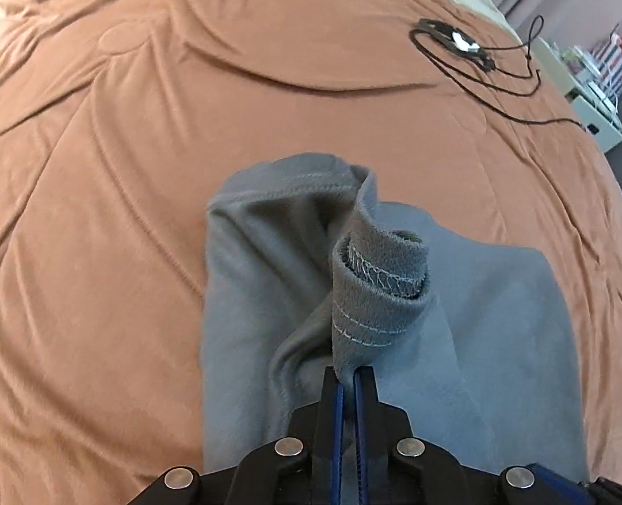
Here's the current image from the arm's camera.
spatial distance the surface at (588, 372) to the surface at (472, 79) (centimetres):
37.0
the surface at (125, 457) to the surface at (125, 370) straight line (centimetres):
4.4
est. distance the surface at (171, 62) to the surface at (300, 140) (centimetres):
14.2
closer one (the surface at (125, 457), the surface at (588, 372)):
surface at (125, 457)
